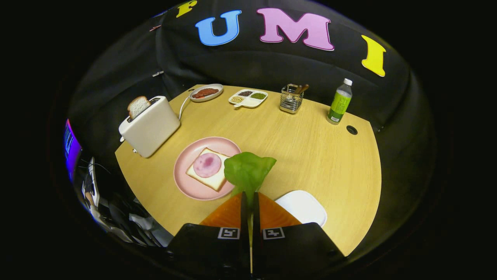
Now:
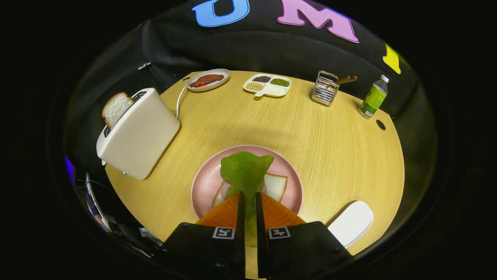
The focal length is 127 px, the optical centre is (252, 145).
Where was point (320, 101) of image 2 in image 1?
[286, 110]
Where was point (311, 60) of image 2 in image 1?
[289, 74]
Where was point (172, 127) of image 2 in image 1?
[174, 125]
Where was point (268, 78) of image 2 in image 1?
[250, 93]
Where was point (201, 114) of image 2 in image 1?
[195, 118]
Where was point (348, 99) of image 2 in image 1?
[319, 108]
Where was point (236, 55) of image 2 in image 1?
[231, 73]
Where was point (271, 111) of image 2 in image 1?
[243, 117]
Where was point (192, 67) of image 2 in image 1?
[197, 80]
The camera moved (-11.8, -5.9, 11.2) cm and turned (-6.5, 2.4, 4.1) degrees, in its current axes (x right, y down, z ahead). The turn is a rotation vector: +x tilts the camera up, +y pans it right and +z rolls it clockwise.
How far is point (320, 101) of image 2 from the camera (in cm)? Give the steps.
In image 1: (286, 110)
Lens distortion: too large to triangulate
Depth ≈ 35.1 cm
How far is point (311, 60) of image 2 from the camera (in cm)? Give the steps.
In image 1: (289, 74)
Lens distortion: too large to triangulate
Depth ≈ 39.1 cm
